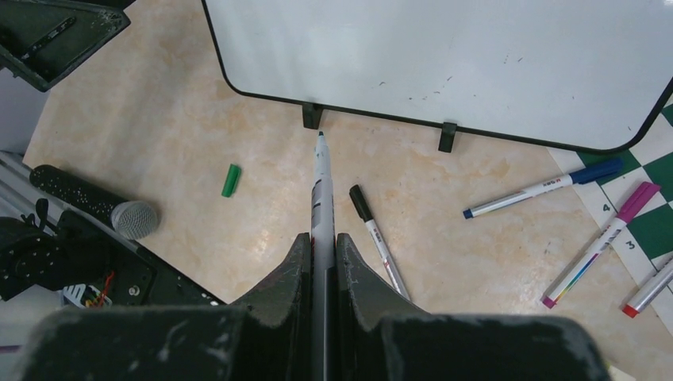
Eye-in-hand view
How far away from the viewer does the point at [502, 247] sit? Reply in plain English.
Answer:
I'd say 0.335 metres.
How far away from the viewer does the point at [520, 189] sit? Reply in plain English.
Answer:
I'd say 0.335 metres.
How far away from the viewer does the point at [59, 217] sit? Reply in plain English.
Answer:
I'd say 0.517 metres.
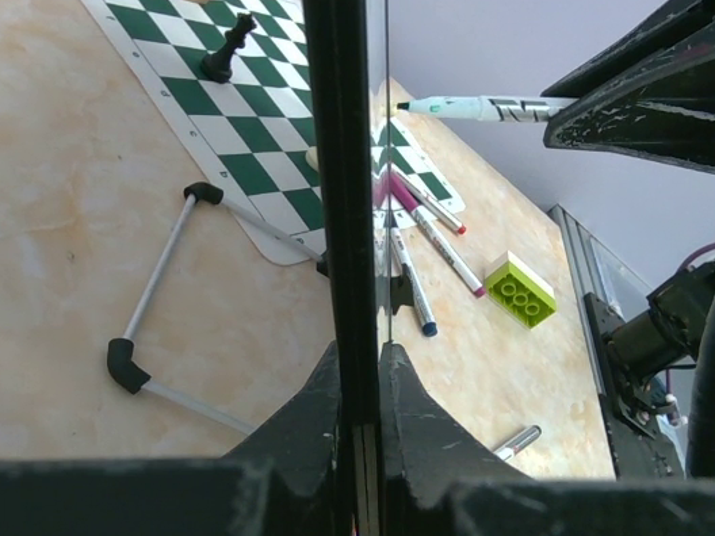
How far away from the viewer does the point at [400, 50] sit? Reply in plain English.
Answer:
I'd say 0.791 metres.
How far away from the viewer does the point at [588, 241] sit? Reply in plain English.
Answer:
I'd say 0.876 metres.
How far away from the viewer does the point at [328, 115] sit? Reply in plain English.
Answer:
I'd say 0.066 metres.
